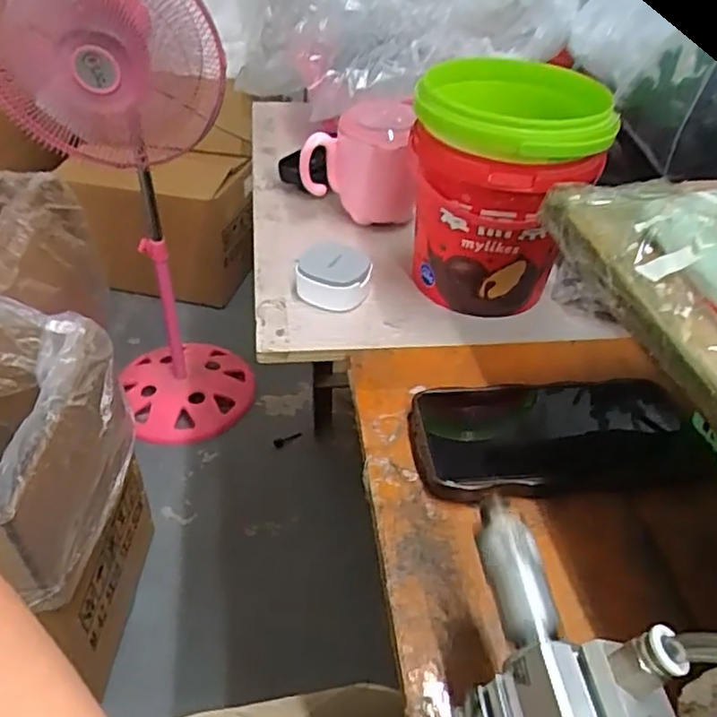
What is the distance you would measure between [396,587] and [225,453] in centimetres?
102.3

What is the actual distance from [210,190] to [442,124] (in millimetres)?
1183

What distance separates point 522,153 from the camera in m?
0.399

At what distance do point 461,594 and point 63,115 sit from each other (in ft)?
3.324

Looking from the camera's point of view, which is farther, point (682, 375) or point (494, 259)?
point (494, 259)

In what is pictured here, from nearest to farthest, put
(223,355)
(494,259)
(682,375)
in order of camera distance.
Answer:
1. (682,375)
2. (494,259)
3. (223,355)

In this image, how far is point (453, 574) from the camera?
0.331 m

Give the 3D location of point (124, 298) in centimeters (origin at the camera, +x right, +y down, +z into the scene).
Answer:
(-59.4, -15.3, 165.0)

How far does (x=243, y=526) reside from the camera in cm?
117.6

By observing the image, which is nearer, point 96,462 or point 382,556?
point 382,556

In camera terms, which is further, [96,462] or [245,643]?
[245,643]

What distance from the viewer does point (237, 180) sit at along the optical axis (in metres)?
1.531

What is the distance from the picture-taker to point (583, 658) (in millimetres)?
208

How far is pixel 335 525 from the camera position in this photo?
3.802ft

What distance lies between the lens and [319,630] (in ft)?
3.466

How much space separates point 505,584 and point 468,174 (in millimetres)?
274

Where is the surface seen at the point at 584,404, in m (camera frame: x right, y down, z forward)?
(0.203, 0.041, 0.584)

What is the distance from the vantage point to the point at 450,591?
0.323 m

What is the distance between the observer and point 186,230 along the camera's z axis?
5.099ft

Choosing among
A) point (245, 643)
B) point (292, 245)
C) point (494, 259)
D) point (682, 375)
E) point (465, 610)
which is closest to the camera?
point (682, 375)

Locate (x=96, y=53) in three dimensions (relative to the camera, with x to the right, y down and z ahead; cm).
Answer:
(-35.3, -41.1, 87.7)

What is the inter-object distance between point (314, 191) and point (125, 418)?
48.9 centimetres

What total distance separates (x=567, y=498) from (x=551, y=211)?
162mm
